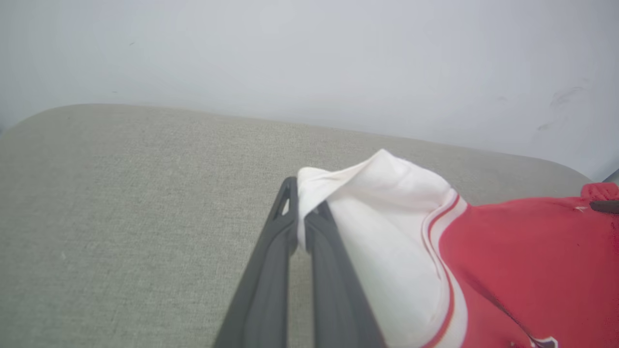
Is the spot at (117, 250) more distant from the camera than 13 inches? Write 1 for yes and 0 for no.
0

Is the spot at (202, 77) more distant from the camera than 11 inches? Write 1 for yes and 0 for no.
1

Is the spot at (345, 98) more distant from the camera than 32 inches? Write 1 for yes and 0 for no.
0

Is the spot at (188, 13) more distant from the camera than 8 inches? Write 1 for yes and 0 for no.
1

Is the spot at (478, 66) more distant from the camera than 11 inches? Write 1 for yes and 0 for no.
1

Is the spot at (457, 179) more distant from the camera than 11 inches? Write 1 for yes and 0 for no.
1

I'd like the distance from the camera to the spot at (65, 270). (Unit: inches) Tell me briefly.
The spot at (65, 270) sits 6.9 inches from the camera.

